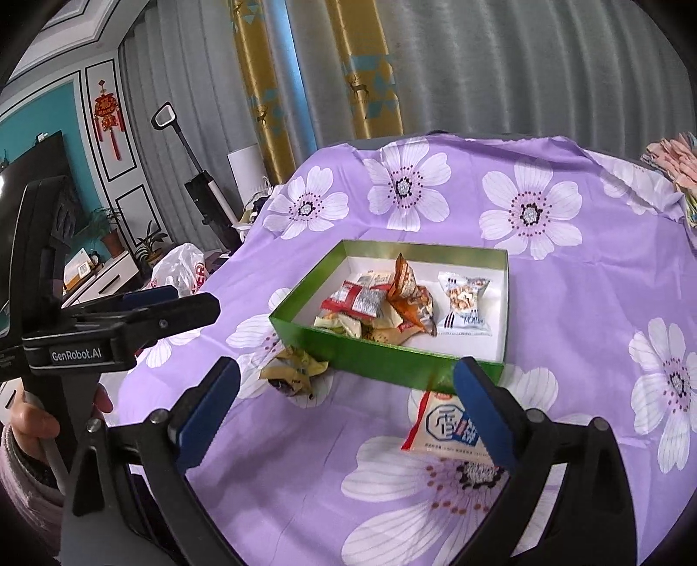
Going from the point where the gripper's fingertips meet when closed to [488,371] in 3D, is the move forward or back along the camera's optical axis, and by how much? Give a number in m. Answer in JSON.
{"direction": "forward", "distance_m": 0.074}

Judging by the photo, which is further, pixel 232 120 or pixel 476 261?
pixel 232 120

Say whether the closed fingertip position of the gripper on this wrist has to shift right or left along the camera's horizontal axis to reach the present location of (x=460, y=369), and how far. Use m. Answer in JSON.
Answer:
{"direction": "right", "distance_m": 0.046}

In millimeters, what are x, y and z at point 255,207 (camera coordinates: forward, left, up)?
(859, 326, 268)

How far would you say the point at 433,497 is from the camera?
0.17 meters

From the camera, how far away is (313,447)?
0.23m

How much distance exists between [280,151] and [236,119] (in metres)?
0.36

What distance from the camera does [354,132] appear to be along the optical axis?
3.376 ft

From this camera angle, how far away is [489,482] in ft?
0.53

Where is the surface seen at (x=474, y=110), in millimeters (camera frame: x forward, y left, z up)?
(737, -446, 625)

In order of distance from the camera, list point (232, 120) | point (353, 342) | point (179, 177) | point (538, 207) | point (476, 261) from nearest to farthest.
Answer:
point (353, 342) → point (476, 261) → point (538, 207) → point (232, 120) → point (179, 177)

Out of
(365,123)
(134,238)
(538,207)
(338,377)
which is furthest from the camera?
(134,238)

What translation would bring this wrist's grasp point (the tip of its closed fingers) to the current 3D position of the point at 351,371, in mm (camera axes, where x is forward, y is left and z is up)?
(178, -1, -67)

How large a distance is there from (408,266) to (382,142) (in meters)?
0.48

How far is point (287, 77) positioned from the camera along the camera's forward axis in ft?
2.90

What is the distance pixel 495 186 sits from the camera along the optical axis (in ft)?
1.58

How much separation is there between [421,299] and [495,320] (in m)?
0.11

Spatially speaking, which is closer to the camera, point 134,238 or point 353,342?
point 353,342

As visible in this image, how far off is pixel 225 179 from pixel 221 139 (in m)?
0.25

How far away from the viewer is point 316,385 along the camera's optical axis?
0.31 m

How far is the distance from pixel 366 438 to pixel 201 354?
0.989 feet

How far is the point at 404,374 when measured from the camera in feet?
0.86

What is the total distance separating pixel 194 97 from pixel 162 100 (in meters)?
0.44

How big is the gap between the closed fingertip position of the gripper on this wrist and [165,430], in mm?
92

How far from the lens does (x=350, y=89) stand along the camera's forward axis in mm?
870

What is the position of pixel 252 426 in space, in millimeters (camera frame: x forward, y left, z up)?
(264, 113, -166)

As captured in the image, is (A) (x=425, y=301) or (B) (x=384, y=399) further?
(A) (x=425, y=301)
